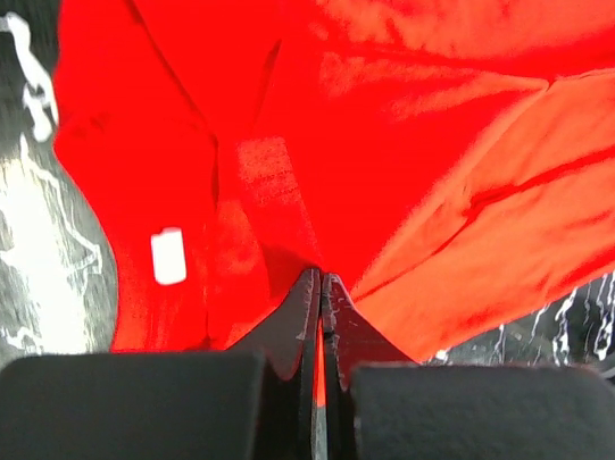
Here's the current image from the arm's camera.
<question>whether the spot at pixel column 590, row 24 is farther from the viewer than the spot at pixel column 229, row 172</question>
<answer>Yes</answer>
<question>How far is the spot at pixel column 613, row 239 from me, looking through this camera?</question>
<answer>387 millimeters</answer>
<question>So how far away from us is the spot at pixel column 451, row 315 in this picture?</question>
<answer>332 millimeters</answer>
<question>The spot at pixel column 595, row 302 is less than 300 millimeters from camera, true?</question>
<answer>No</answer>
<question>Tell me the distance from the viewpoint to the spot at pixel column 559, row 361.</question>
<answer>412 millimeters</answer>
<question>So is the spot at pixel column 603, row 202 further from the camera than 200 millimeters, would you say?</question>
<answer>Yes</answer>
